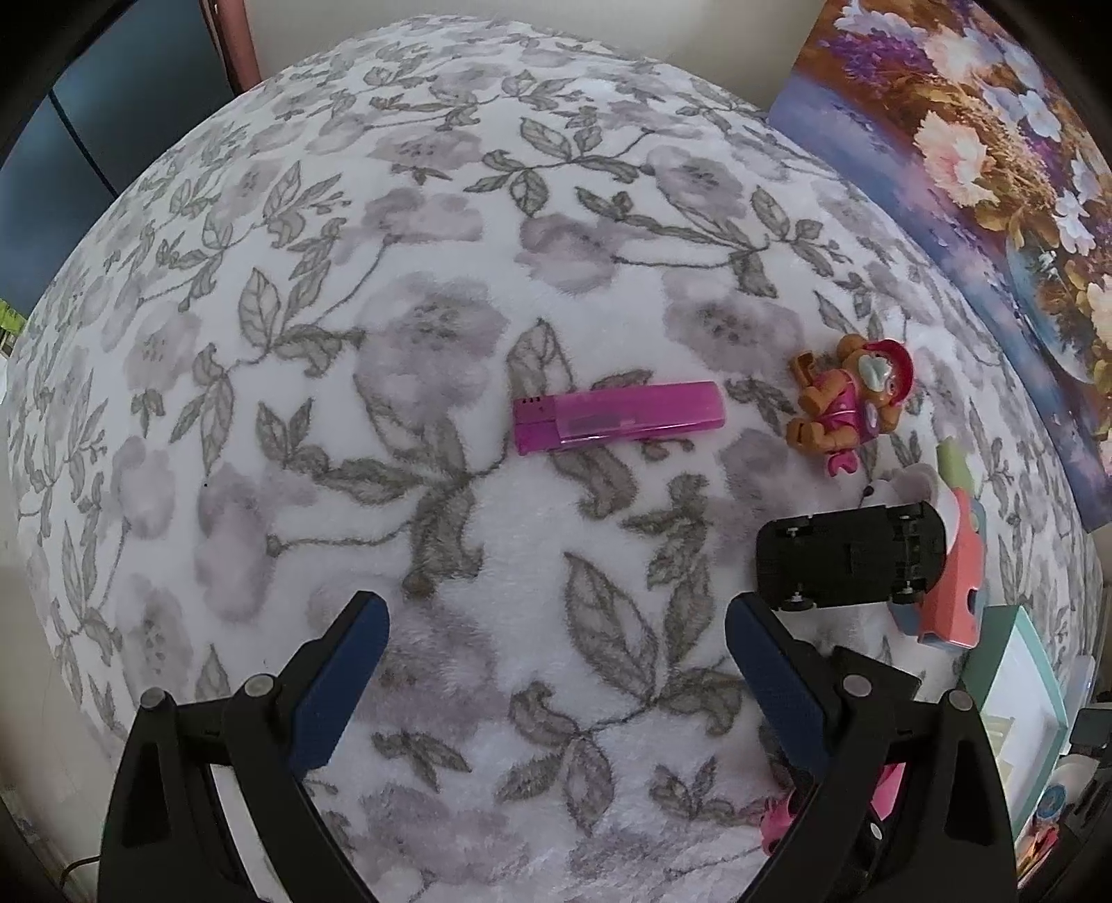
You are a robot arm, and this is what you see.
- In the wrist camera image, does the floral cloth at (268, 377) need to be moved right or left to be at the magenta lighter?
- Right.
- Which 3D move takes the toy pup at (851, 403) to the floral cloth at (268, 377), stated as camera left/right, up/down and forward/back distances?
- Left 25.2 centimeters / up 1.2 centimeters / forward 0.5 centimeters.
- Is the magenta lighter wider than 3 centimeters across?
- No.
